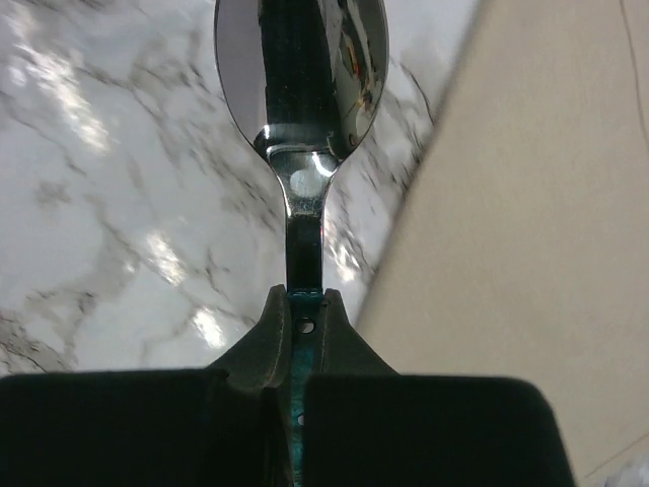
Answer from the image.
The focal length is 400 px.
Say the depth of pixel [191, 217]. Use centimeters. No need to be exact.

22cm

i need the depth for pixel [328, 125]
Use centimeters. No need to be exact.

10cm

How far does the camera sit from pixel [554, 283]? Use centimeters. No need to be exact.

28cm

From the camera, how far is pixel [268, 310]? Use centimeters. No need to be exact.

12cm

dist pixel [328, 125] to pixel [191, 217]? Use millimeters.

139mm

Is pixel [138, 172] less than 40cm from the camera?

Yes

